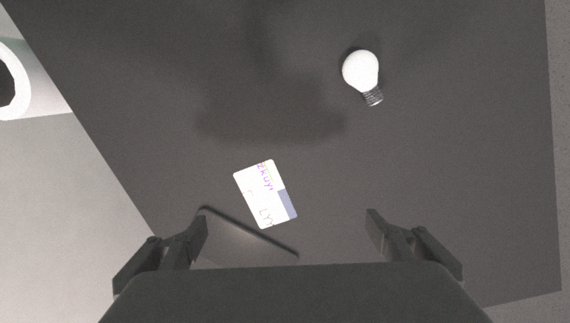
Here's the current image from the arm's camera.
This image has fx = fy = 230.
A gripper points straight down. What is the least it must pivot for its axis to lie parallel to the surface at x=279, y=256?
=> 90 degrees.
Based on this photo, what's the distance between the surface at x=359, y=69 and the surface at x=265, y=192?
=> 6.9 inches.
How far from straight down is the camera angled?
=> 19 degrees.
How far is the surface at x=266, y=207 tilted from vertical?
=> 90 degrees.
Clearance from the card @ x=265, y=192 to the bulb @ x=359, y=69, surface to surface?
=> 4.7 inches.
